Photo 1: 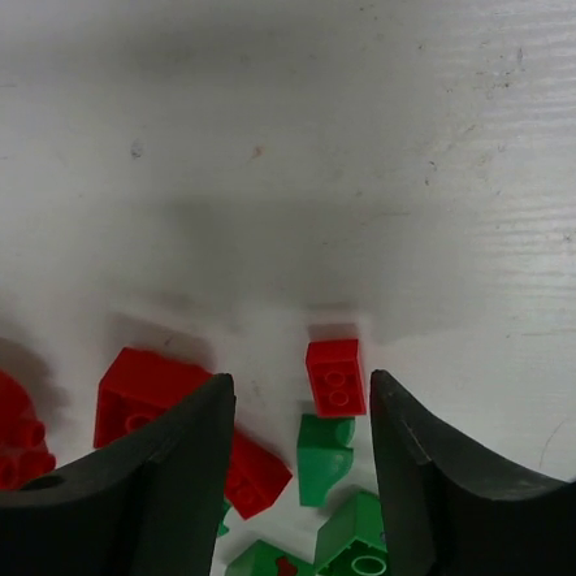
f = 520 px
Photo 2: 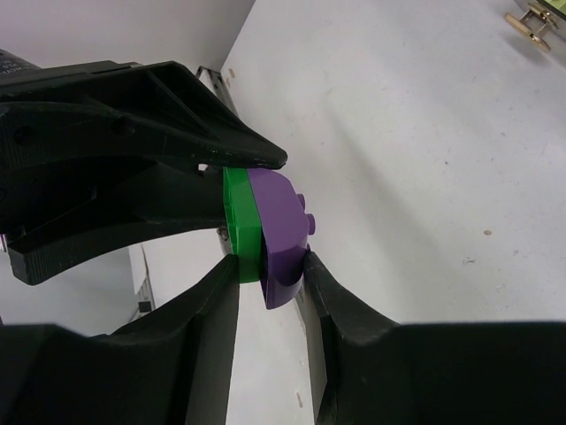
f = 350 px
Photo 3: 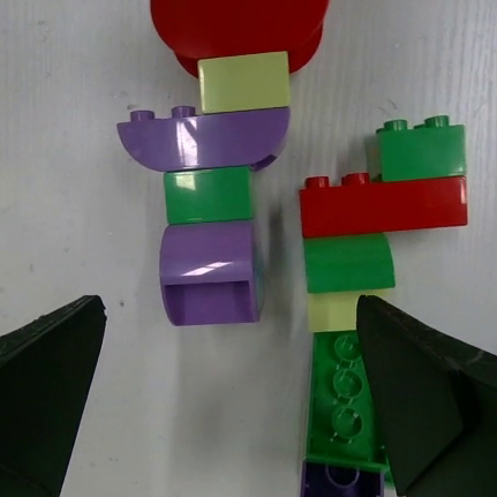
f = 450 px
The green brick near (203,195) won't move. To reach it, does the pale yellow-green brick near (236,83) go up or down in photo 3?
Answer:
down
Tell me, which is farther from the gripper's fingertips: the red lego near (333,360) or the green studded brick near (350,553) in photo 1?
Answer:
green studded brick
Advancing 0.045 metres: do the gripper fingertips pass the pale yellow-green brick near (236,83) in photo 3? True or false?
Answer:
False
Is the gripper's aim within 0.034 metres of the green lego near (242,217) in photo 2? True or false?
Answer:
True
